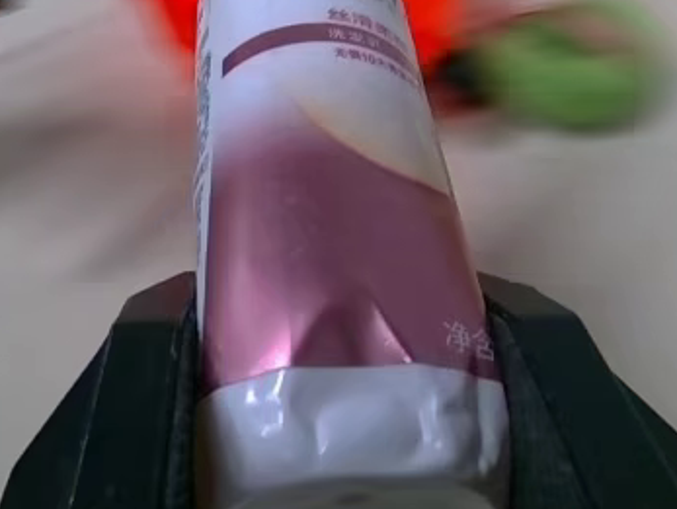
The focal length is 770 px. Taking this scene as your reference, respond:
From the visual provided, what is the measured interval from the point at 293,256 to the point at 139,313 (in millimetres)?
17

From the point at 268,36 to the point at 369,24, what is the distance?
1.4 cm

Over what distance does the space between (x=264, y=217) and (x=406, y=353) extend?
0.069 ft

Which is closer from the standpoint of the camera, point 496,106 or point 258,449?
point 258,449

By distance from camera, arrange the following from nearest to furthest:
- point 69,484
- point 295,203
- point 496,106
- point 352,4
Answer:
point 69,484, point 295,203, point 352,4, point 496,106

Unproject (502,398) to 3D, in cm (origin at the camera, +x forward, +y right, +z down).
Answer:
(7.4, 1.5, 1.3)

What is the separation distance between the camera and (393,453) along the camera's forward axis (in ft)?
0.213

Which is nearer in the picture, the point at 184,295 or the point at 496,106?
the point at 184,295

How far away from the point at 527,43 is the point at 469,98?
0.025 m

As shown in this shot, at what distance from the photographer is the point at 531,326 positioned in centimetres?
7.7

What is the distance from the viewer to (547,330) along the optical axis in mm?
76

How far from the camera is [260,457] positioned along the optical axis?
0.065 m

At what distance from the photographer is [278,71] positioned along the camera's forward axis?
0.096 meters

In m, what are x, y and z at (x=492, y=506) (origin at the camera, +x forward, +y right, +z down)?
(0.069, 0.013, 0.022)

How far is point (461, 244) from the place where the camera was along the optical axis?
0.086 m

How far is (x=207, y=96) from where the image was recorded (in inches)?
4.17

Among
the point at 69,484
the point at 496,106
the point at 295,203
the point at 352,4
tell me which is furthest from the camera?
the point at 496,106

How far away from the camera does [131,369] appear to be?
6.9cm

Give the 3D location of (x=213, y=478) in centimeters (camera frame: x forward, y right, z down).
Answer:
(6.7, -1.1, 2.0)

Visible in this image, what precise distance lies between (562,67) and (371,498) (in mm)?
218

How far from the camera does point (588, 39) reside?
0.261 meters
